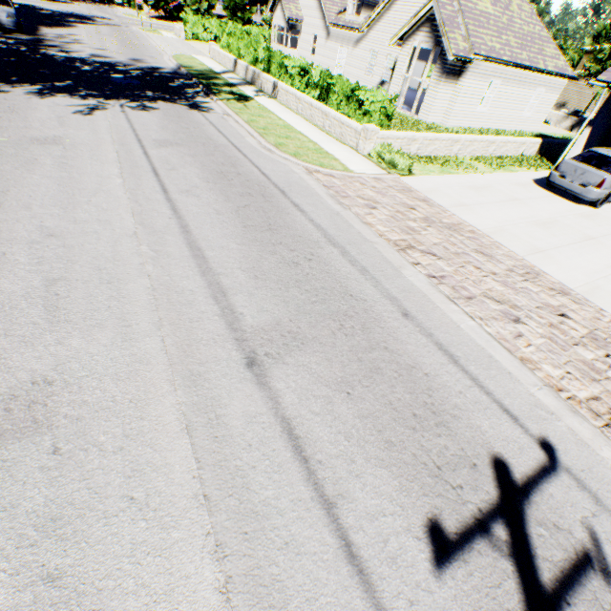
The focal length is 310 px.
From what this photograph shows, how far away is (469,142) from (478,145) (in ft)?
2.49

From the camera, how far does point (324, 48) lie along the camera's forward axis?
2678 centimetres

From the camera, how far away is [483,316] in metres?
5.34

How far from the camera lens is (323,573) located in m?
2.52

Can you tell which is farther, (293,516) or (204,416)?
(204,416)

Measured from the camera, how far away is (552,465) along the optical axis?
3.52 metres

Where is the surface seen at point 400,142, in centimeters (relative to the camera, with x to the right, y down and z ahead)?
(360, -617, 1159)

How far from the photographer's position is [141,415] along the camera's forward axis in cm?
321

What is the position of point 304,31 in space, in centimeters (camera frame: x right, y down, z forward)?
(-13, -2574, 2875)

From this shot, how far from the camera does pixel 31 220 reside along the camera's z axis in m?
5.30

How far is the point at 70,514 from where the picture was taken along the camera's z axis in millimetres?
2529

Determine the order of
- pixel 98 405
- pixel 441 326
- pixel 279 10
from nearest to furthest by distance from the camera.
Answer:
1. pixel 98 405
2. pixel 441 326
3. pixel 279 10

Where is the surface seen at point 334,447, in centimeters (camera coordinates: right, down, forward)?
(31, 152, 329)

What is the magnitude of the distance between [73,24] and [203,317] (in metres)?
35.7

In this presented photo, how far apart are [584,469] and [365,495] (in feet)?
8.93

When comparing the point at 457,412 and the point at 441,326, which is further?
the point at 441,326

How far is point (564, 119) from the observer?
26391 millimetres

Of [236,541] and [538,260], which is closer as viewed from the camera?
[236,541]

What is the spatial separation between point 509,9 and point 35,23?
32025mm

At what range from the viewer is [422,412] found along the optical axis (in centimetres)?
376

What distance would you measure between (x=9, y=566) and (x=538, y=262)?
31.8 ft

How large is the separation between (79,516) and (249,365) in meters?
2.03

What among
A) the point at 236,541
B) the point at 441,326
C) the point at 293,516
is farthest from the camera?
the point at 441,326
